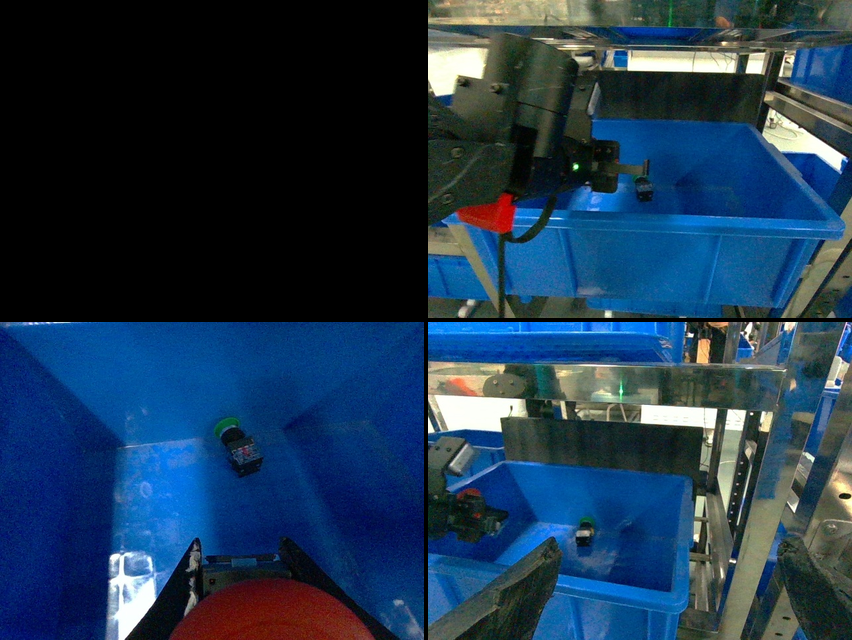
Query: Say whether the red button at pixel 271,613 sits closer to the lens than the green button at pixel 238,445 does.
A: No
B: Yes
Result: B
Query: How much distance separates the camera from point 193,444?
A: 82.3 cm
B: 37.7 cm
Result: B
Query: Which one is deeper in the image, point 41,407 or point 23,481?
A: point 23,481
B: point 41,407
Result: B
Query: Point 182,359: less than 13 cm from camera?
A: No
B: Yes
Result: A
